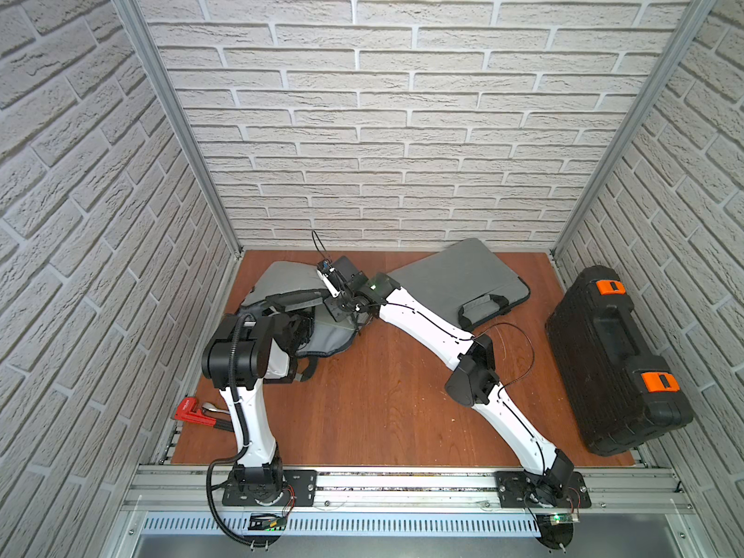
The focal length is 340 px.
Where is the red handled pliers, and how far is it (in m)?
(187, 409), 0.851 m
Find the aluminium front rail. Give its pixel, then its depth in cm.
(156, 487), 76.8 cm
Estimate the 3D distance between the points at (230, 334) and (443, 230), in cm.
84.3
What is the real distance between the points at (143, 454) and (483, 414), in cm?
78.6
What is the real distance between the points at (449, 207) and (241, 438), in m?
0.894
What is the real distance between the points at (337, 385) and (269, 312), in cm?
27.9
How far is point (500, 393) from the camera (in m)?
0.636
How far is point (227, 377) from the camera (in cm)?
55.1
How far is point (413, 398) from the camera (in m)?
0.890
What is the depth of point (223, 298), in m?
1.152
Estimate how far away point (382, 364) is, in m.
0.949
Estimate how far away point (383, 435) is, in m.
0.833
